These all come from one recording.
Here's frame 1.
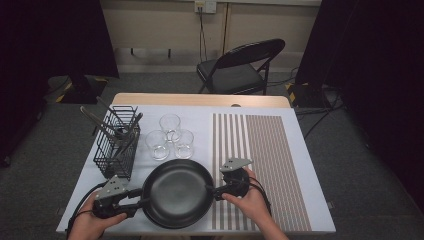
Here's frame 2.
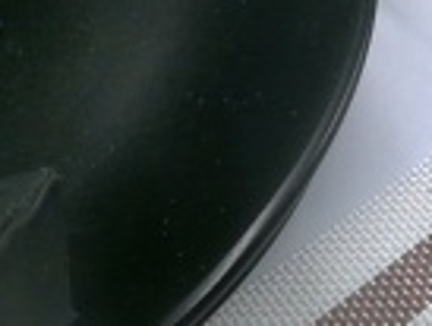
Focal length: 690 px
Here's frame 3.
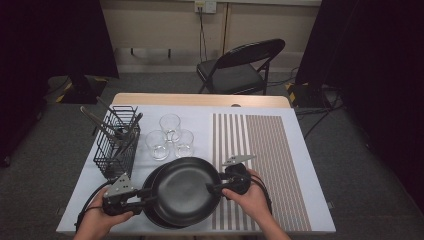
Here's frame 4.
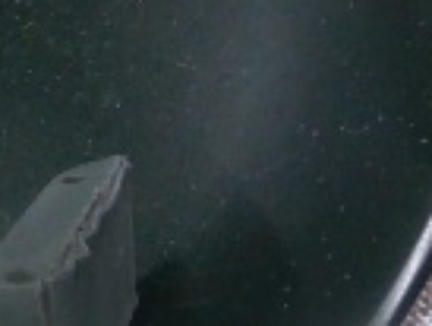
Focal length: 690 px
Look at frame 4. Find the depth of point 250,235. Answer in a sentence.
Seen from the camera, point 250,235 lies at a depth of 9.6 centimeters.
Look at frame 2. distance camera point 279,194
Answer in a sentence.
The distance from the camera to point 279,194 is 10.4 centimeters.
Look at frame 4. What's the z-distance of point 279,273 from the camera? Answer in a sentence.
The camera's distance to point 279,273 comes out to 10.9 centimeters.
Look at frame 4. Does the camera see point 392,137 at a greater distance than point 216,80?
no
